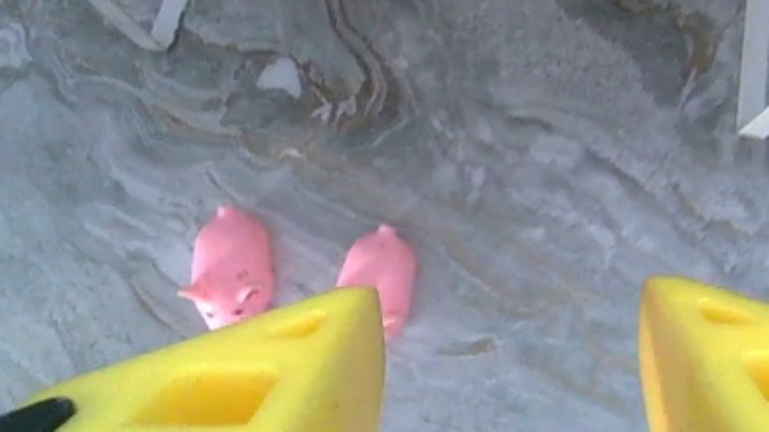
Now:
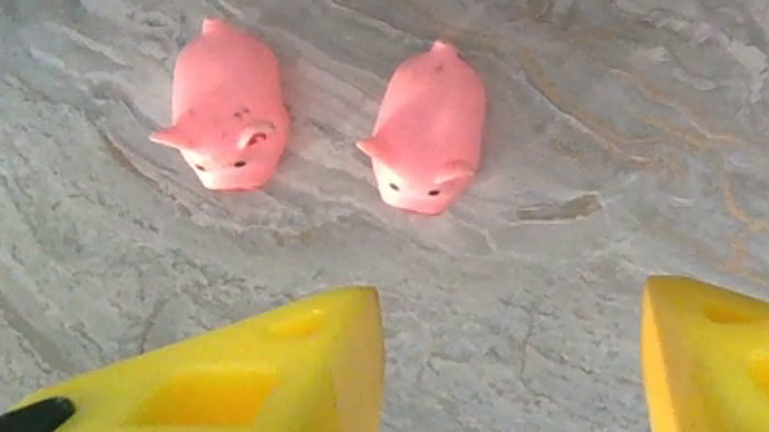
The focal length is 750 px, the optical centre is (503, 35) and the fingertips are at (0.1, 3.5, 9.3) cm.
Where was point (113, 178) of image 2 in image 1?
[139, 323]
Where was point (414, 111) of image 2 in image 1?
[364, 273]
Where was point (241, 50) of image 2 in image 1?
[244, 227]
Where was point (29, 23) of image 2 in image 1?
[84, 203]
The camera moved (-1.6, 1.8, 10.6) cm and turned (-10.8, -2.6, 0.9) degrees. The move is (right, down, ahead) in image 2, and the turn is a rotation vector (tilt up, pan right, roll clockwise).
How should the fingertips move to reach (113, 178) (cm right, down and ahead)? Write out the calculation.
In image 1: (139, 323)
Lens distortion: small
With the camera's turn undone = (139, 323) rotated by (10.8, 2.6, -0.9) degrees = (201, 171)
Disparity in x = 201 - 113 = 88 px
Pixels from centre = 201 - 503 = -302 px
Depth = (focal length · move right - pixels from centre · move ahead) / disparity = (750 · (-1.6) - (-302) · 10.6) / 88 = (-1200 - (-3201.2)) / 88 = 2001.2 / 88 = 22.7 cm
Right of the camera = (x - centre x) · depth / focal length = (113 - 503) · 22.7 / 750 = -11.8 cm
Down from the camera = (y - centre y) · depth / focal length = (178 - 35) · 22.7 / 750 = 4.3 cm
From the fingertips = (right, down, depth) - fingertips = (-11.8, 4.3, 22.7) - (0.1, 3.5, 9.3) = (-11.9, 0.8, 13.4) cm
Would the fingertips close on that exact spot? no
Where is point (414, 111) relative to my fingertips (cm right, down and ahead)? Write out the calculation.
In image 1: (364, 273)
Lens distortion: small, but the shift is too small to rely on once the turn is undone
Estimated depth ≈ 20.6 cm
Right of the camera = (x - centre x) · depth / focal length = (414 - 503) · 20.6 / 750 = -2.4 cm
Down from the camera = (y - centre y) · depth / focal length = (111 - 35) · 20.6 / 750 = 2.1 cm
From the fingertips = (right, down, depth) - fingertips = (-2.4, 2.1, 20.6) - (0.1, 3.5, 9.3) = (-2.5, -1.4, 11.3) cm
Would the fingertips close on that exact spot? no
